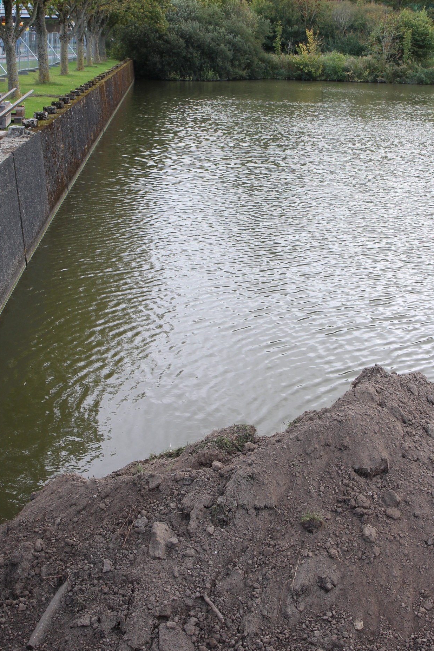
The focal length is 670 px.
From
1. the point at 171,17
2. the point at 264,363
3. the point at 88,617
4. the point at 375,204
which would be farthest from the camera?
the point at 171,17

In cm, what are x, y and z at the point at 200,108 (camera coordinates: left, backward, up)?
(79, -3131, 1032)

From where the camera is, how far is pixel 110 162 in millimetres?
18760

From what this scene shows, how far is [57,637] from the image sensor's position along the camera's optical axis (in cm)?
350

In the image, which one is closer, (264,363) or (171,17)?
(264,363)

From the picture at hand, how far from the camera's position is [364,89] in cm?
4618

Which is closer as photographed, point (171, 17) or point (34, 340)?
point (34, 340)

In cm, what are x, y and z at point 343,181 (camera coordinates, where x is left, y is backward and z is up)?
(-327, -1722, 374)

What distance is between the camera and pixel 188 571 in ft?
12.0

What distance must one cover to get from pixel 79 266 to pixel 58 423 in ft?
15.1

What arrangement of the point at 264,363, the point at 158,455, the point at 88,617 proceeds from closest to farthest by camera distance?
1. the point at 88,617
2. the point at 158,455
3. the point at 264,363

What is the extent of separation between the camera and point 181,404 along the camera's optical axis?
7012 millimetres

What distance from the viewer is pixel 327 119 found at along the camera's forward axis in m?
28.6

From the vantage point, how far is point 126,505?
165 inches

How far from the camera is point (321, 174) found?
17.9m

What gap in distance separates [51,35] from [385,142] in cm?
2684

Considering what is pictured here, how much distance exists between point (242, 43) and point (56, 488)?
5017 centimetres

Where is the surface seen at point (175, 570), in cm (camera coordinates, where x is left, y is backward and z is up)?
(22, -366, -130)

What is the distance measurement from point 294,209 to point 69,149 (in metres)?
5.99

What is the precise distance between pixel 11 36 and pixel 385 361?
17.4 meters

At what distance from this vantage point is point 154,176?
1709 cm

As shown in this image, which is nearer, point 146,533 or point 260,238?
point 146,533

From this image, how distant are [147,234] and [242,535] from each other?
915cm
